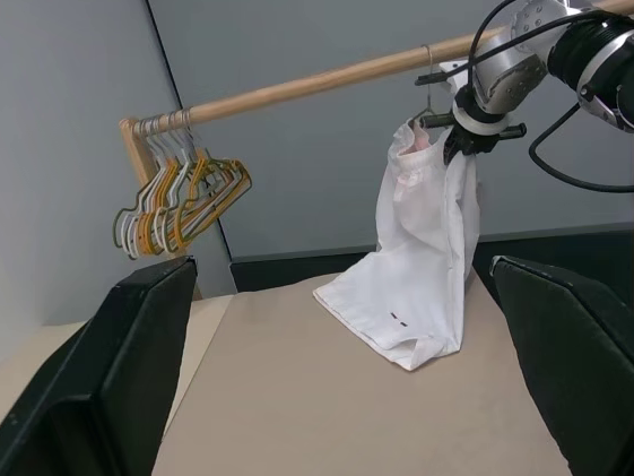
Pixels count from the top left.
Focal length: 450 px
What's the z-distance of the shorts at [422, 258] from the camera?
1) 385 mm
2) 663 mm
3) 1141 mm
4) 1964 mm
2

What's the z-distance of the surface at [398, 208] from the camera?
1) 1338 mm
2) 2712 mm
3) 325 mm
4) 660 mm
4

The surface at [526, 42]: less than 800 mm from camera?
1) Yes
2) No
1

